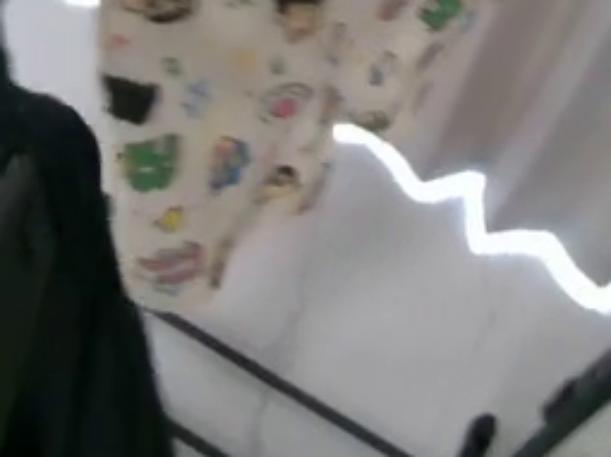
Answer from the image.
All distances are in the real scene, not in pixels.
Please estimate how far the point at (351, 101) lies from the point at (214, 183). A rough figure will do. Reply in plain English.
Approximately 14 cm.
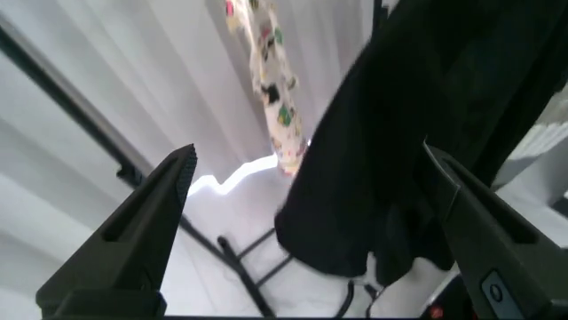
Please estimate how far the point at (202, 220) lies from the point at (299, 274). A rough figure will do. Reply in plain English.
Approximately 47 cm.
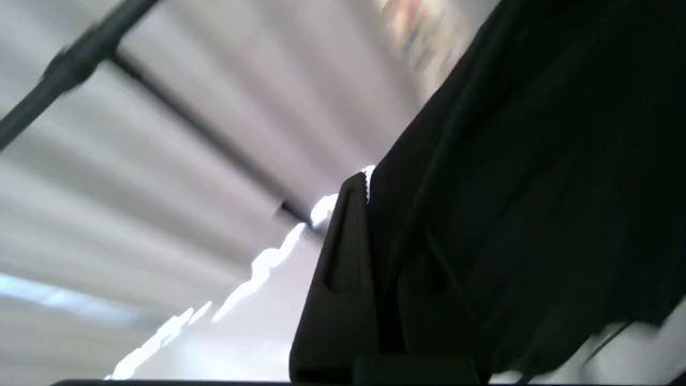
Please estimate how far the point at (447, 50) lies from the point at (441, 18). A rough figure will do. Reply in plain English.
Approximately 6 cm.
